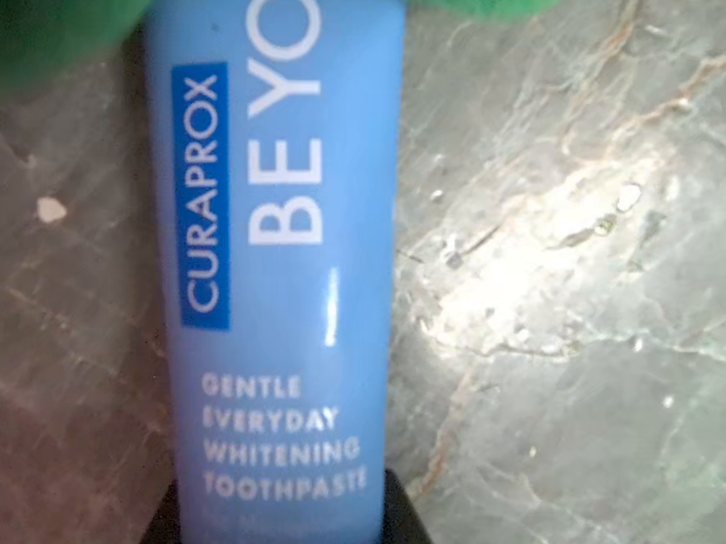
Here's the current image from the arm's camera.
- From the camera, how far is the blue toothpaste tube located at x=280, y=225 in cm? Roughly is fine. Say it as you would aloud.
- seven centimetres
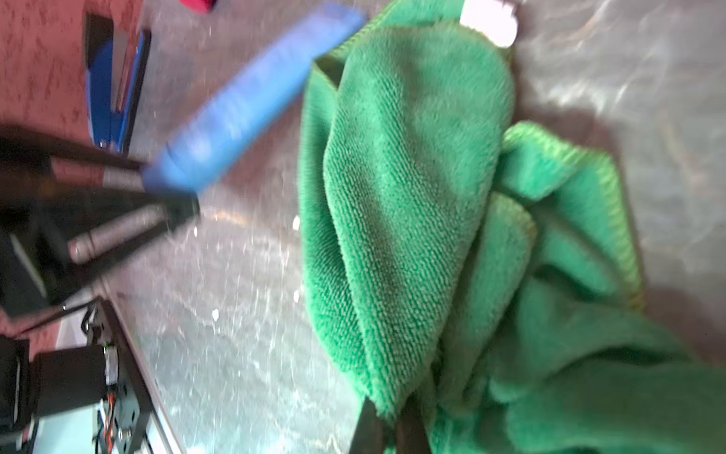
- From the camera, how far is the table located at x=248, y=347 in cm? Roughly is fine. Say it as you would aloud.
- twenty-three centimetres
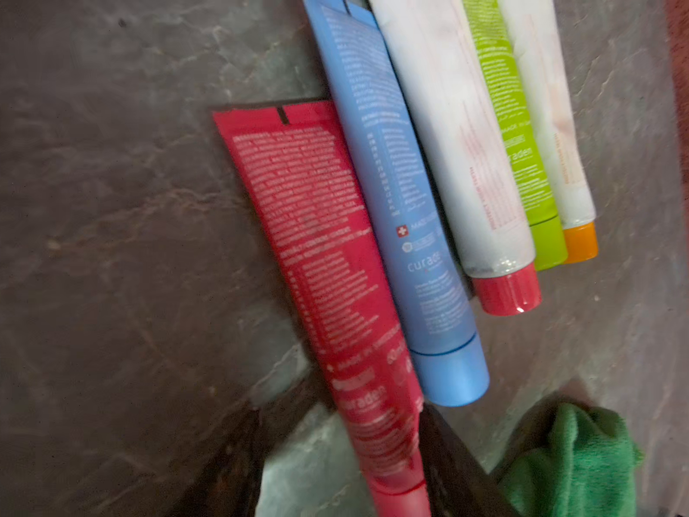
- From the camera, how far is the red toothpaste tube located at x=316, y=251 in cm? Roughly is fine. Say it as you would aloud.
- nine centimetres
